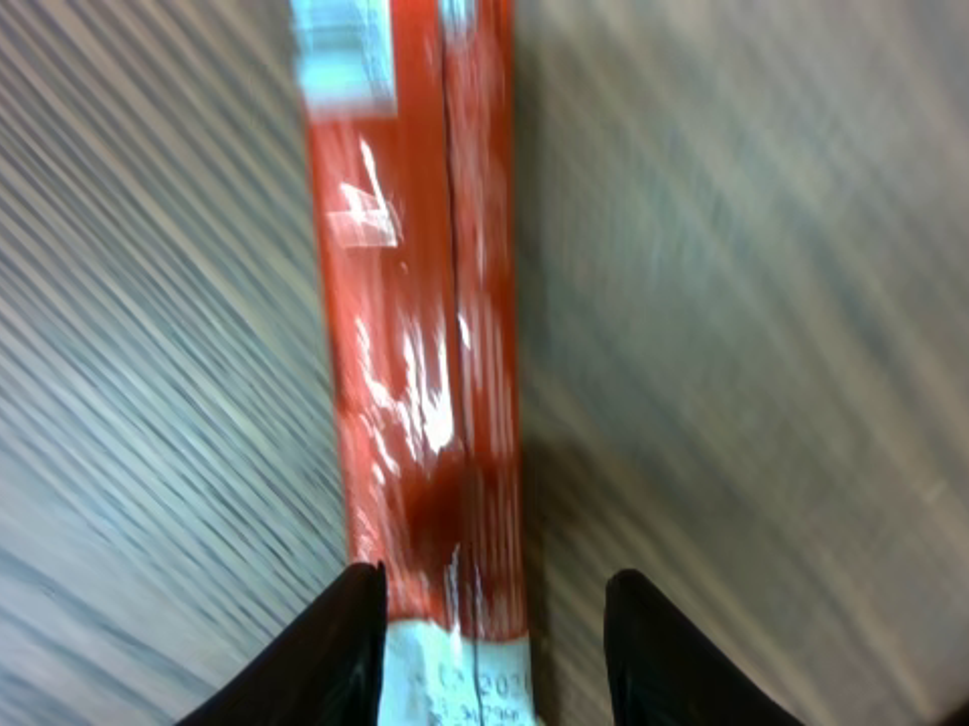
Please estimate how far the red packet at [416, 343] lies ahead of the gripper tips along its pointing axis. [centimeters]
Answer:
about 1.8 cm
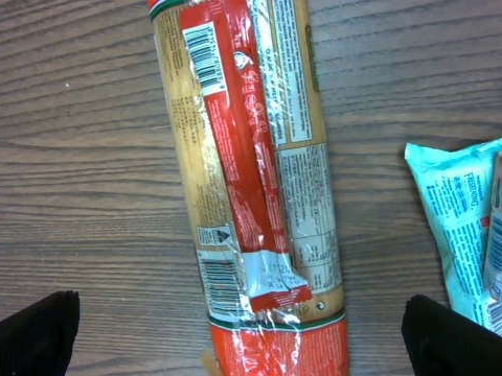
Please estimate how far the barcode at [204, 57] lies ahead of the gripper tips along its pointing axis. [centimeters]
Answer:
about 10.1 cm
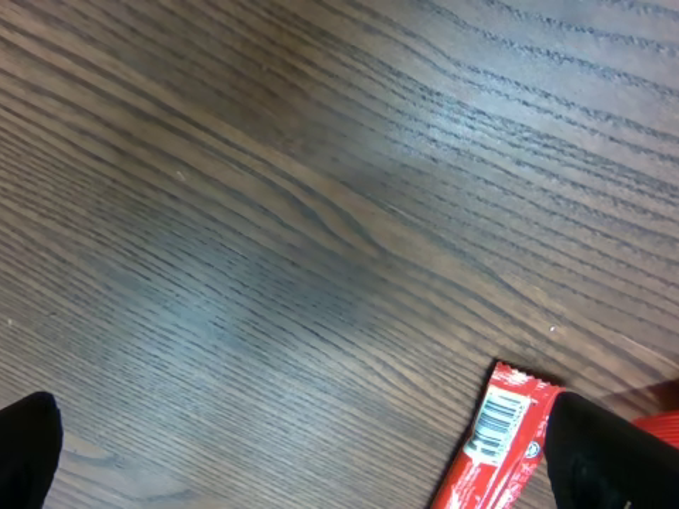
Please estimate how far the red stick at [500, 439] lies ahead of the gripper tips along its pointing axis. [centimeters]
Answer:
about 6.7 cm
